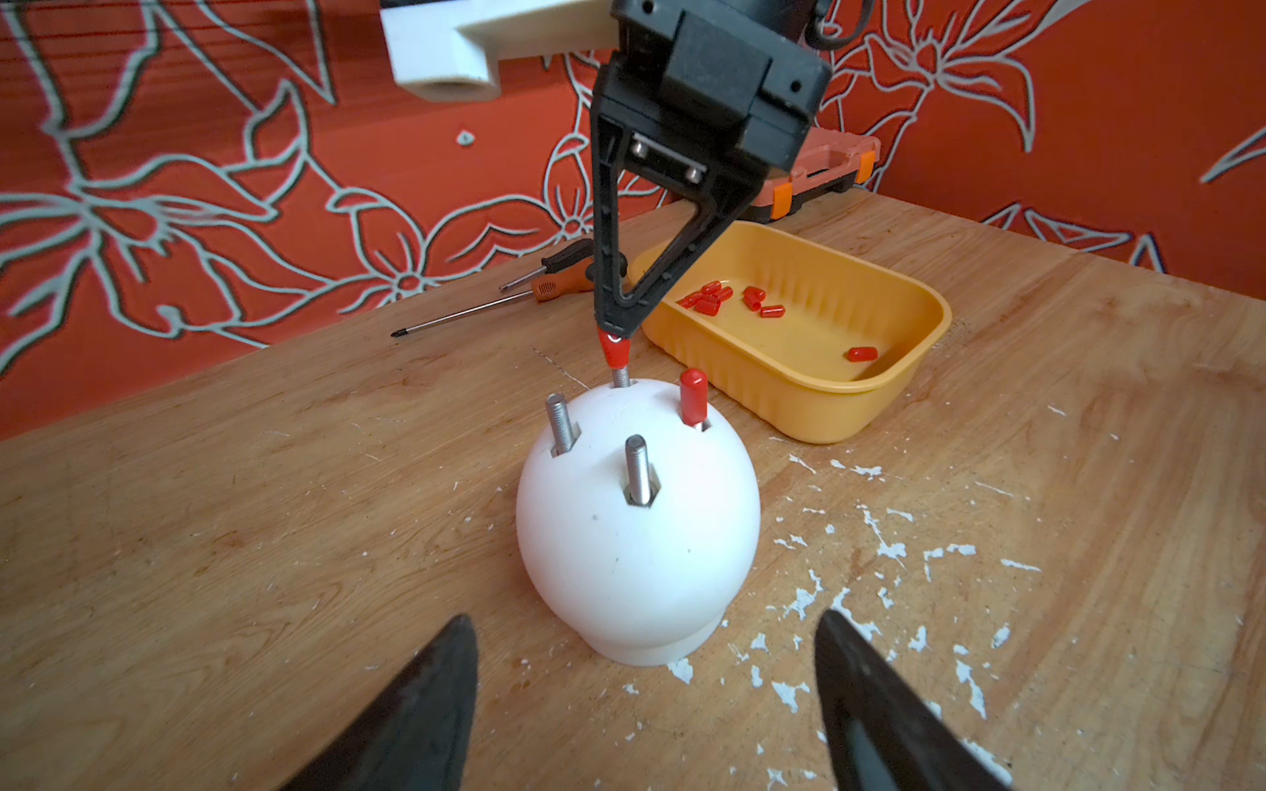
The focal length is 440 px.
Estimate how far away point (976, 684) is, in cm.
21.1
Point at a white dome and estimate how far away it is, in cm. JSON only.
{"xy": [636, 521], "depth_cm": 17.3}
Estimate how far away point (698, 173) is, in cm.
15.5
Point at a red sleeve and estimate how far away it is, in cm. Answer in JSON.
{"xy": [692, 397], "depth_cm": 19.0}
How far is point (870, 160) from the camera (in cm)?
67.5
